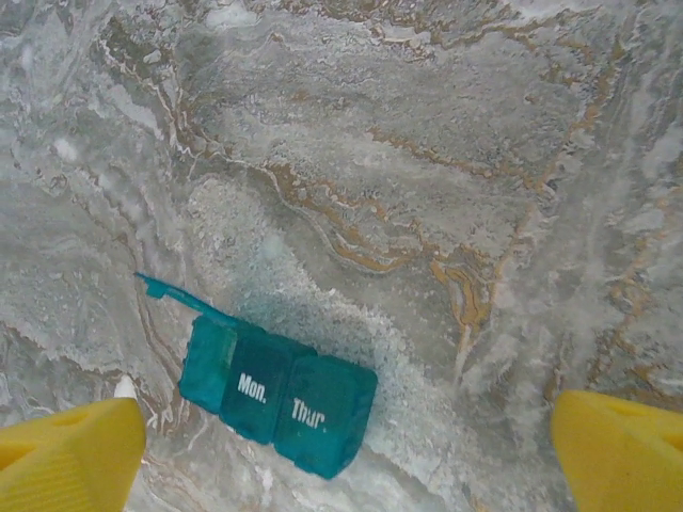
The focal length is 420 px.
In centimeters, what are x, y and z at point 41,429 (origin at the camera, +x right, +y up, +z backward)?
(-5.5, -3.2, -7.5)

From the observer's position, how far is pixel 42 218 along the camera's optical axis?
297mm

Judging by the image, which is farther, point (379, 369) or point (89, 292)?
point (89, 292)

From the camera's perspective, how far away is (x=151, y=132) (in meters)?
0.252

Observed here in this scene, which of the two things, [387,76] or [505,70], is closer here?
[505,70]

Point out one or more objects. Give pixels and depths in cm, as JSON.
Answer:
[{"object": "containers", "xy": [280, 398], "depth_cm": 16.0}]

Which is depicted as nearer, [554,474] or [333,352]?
[554,474]

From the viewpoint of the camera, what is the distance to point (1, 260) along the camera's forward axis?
0.317 metres

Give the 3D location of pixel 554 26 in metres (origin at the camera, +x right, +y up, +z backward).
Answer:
(0.078, 0.085, -0.152)

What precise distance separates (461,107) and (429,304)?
7.9cm

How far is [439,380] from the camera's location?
15.7cm

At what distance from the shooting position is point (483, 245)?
15.5cm

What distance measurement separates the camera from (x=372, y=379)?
16.3 cm

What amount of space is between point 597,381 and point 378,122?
0.422ft

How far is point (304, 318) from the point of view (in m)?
0.187

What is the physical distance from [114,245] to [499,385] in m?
0.230

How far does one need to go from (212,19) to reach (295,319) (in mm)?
180

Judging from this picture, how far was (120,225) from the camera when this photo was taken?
25.5 centimetres
